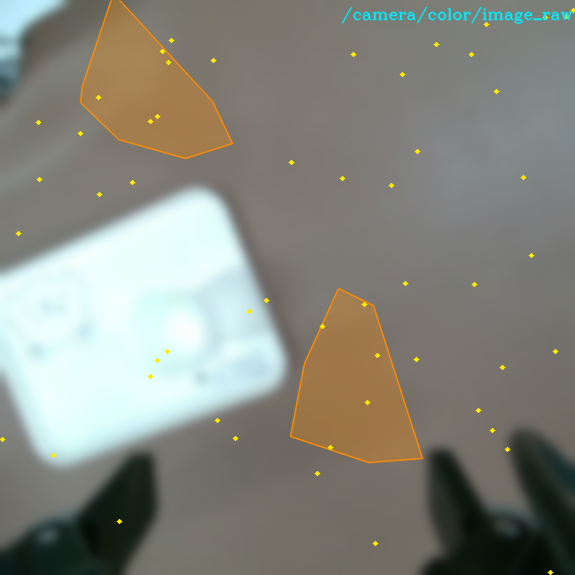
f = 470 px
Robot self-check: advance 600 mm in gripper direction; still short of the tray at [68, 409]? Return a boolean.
False
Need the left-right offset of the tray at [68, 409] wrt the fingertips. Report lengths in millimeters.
268 mm left, more or less.
